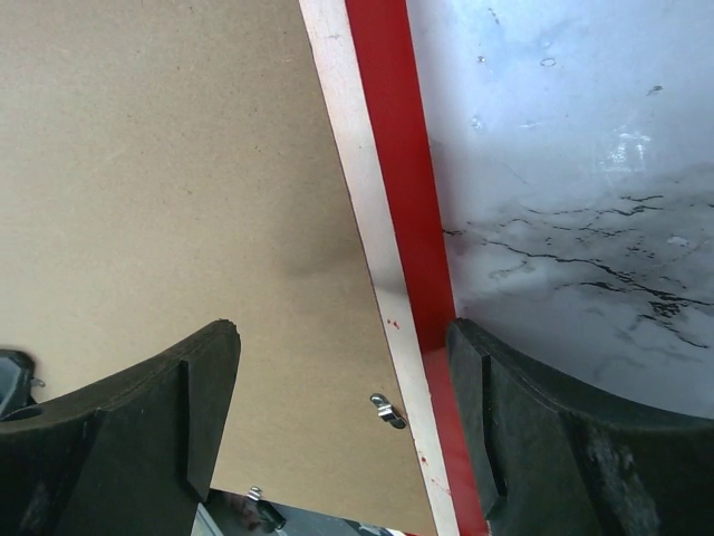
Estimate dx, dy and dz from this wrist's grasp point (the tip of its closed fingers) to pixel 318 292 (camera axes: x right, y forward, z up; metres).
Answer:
(-0.011, 0.031, 0.011)

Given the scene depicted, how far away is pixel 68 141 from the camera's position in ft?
0.681

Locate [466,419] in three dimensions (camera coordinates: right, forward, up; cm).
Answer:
(3.1, 12.5, -4.3)

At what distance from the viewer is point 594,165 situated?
0.095m

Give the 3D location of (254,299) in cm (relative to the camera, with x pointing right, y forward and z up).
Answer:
(-4.8, 20.1, -1.3)

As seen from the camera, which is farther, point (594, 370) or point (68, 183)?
point (68, 183)

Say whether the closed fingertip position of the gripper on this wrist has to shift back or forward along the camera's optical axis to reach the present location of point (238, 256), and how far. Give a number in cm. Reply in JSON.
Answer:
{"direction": "forward", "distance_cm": 4.2}

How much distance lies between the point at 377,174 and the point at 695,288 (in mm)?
80

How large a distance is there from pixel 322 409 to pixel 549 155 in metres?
0.168

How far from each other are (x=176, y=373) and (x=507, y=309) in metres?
0.095

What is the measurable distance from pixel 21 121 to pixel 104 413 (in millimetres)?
216

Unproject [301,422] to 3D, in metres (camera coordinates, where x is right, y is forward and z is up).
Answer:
(-0.032, 0.237, -0.082)

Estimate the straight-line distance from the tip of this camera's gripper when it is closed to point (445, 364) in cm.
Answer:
4.1

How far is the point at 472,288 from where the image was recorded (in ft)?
0.465

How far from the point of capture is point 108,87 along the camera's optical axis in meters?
0.178

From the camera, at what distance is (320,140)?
0.473 ft

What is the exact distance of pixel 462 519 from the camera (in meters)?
0.195

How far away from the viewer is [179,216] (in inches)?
7.72

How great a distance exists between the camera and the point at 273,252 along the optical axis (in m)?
0.180

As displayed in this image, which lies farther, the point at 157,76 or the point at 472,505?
the point at 472,505

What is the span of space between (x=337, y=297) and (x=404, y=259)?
0.165ft

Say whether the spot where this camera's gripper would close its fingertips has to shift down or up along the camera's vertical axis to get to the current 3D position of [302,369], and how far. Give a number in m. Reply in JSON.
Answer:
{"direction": "down", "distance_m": 0.028}

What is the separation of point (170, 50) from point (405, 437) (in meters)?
0.187

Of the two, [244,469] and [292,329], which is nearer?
[292,329]

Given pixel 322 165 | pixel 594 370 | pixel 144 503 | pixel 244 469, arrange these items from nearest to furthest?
pixel 144 503 → pixel 594 370 → pixel 322 165 → pixel 244 469

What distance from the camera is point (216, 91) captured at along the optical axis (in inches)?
5.96

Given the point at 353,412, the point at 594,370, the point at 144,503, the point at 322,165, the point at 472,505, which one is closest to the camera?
the point at 144,503
